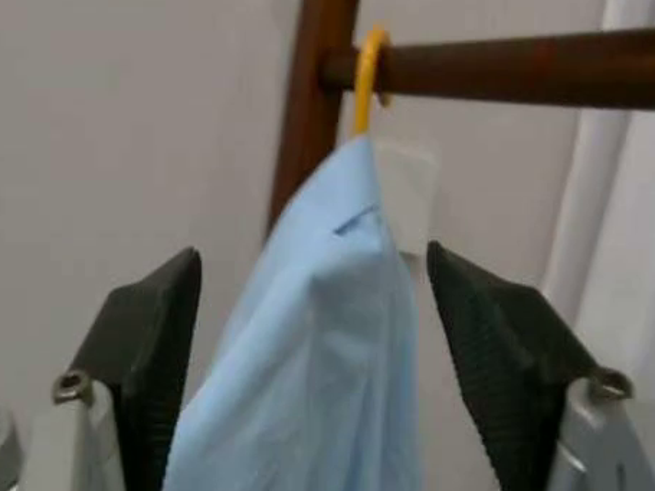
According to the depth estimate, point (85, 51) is 16.1 in from the camera.
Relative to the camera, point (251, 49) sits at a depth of 18.4 in.
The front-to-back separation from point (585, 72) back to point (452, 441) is 17.2 in.
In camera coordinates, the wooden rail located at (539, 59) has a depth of 9.3 in.
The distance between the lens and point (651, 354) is 21.2 in.
